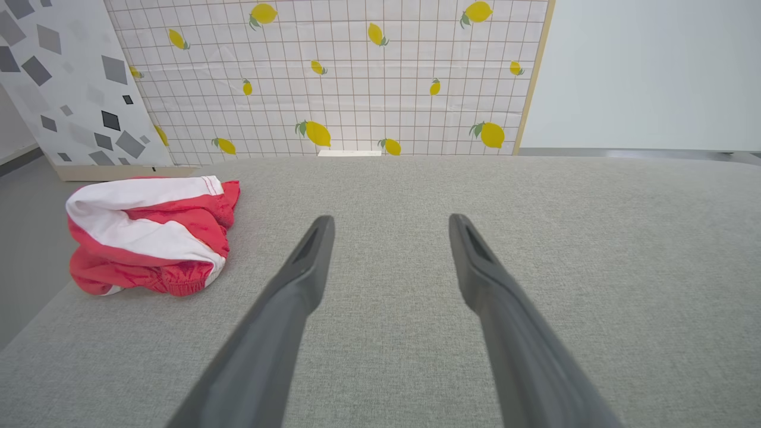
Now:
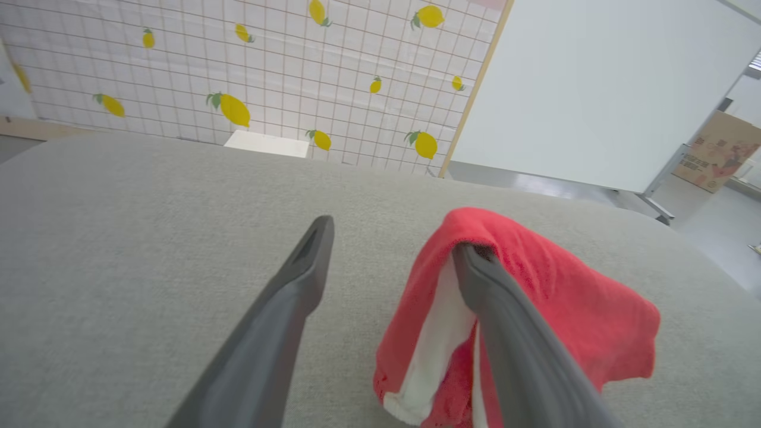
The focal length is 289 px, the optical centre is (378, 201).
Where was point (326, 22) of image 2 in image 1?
[383, 42]
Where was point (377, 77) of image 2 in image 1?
[435, 79]
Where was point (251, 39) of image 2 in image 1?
[324, 71]
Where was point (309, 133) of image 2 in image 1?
[380, 142]
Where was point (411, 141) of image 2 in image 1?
[477, 134]
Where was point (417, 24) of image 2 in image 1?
[467, 21]
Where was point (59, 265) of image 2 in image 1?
[234, 238]
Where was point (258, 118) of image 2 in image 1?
[337, 137]
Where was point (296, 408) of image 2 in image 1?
[408, 315]
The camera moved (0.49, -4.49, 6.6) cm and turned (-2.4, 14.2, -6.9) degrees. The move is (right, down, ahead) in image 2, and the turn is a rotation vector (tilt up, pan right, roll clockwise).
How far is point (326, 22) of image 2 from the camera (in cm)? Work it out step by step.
Same point in image 1: (383, 42)
Lens distortion: small
Without the rotation = (383, 42) rotated by (2.4, -14.2, 6.9) degrees = (331, 20)
Shift in x = 331 - 326 = 5 px, too small to triangulate
Depth by eye ~ 72.1 cm
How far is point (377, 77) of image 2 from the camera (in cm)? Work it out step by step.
Same point in image 1: (435, 79)
Lens distortion: small
Without the rotation = (435, 79) rotated by (2.4, -14.2, 6.9) degrees = (378, 71)
Shift in y = 71 - 77 = -6 px, too small to triangulate
Depth by eye ~ 81.1 cm
